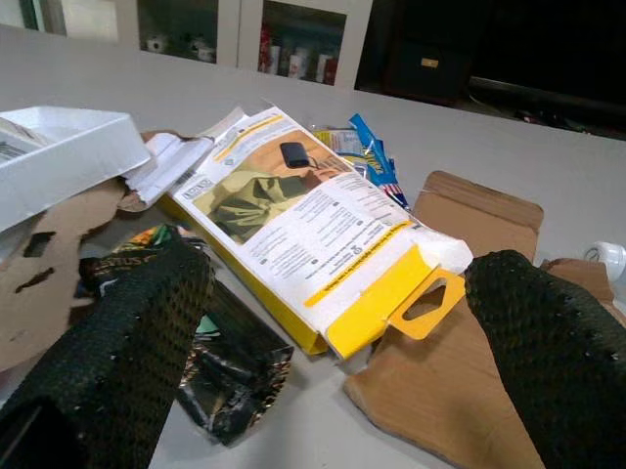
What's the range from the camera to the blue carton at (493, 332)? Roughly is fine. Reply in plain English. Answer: I don't see any blue carton in this image.
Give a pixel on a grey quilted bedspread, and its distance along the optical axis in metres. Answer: This photo doesn't show any grey quilted bedspread.
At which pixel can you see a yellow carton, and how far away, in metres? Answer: (302, 234), 0.22 m
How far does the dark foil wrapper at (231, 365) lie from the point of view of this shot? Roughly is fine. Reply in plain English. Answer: 0.16 m, roughly.
